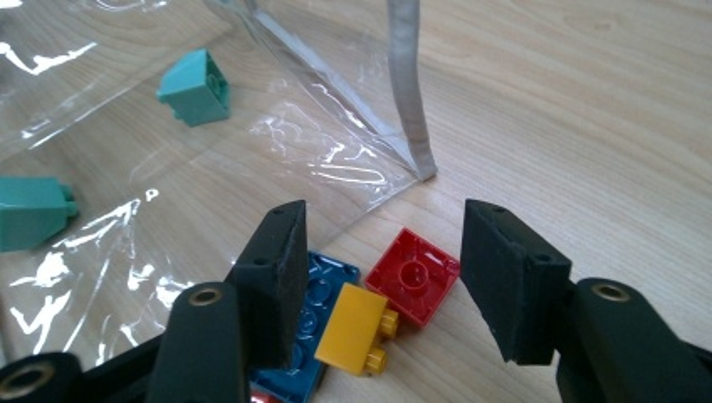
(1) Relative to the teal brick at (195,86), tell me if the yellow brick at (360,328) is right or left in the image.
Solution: right
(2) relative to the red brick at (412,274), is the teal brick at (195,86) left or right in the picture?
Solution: left
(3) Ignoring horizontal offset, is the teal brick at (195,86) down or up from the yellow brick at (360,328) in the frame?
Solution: up
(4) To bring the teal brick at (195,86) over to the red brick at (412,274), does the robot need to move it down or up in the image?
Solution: down
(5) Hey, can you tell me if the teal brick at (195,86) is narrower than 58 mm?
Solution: Yes
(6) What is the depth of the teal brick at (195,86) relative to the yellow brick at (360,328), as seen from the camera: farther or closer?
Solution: farther
